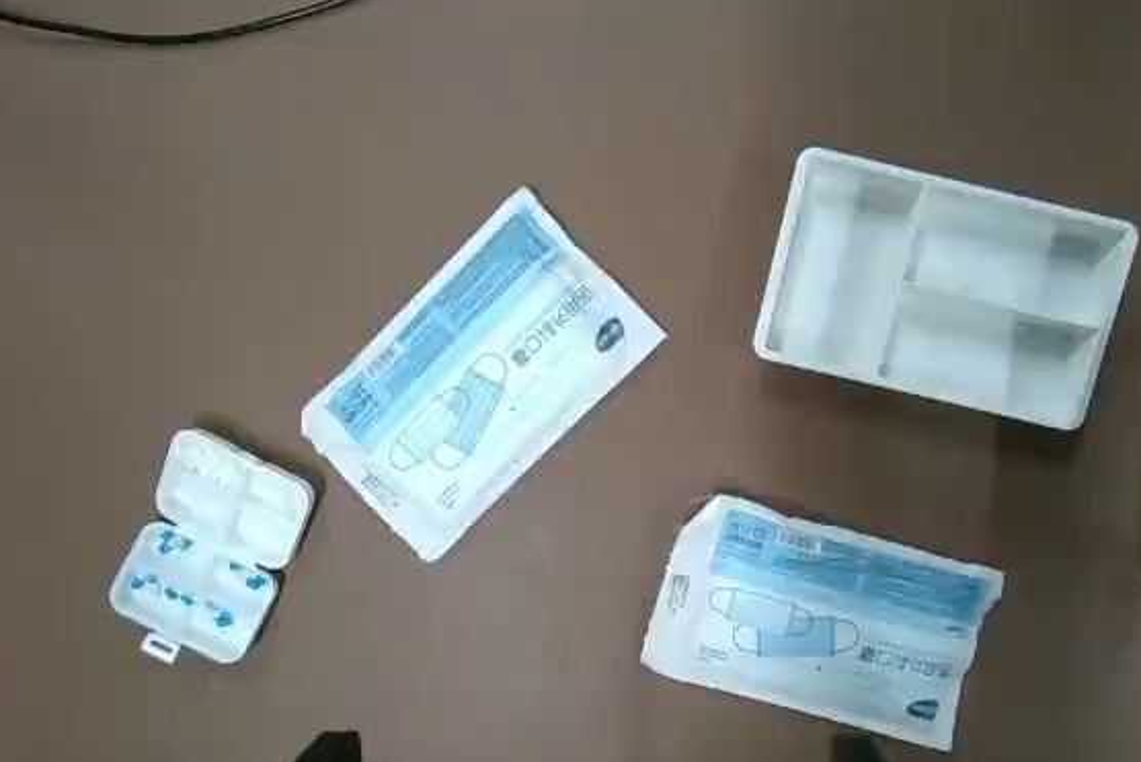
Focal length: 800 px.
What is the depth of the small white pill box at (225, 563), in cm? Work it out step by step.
Physical span ≈ 11.0 cm
Opposite edges: (144, 529), (278, 585)
Span in the image = √((278 − 144)² + (585 − 529)²) = 145 px
Depth = focal length × physical span / span in the image = 800 × 11.0 / 145 = 60.7 cm
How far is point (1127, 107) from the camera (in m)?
0.551
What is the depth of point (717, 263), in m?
0.572
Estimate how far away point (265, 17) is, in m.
0.559
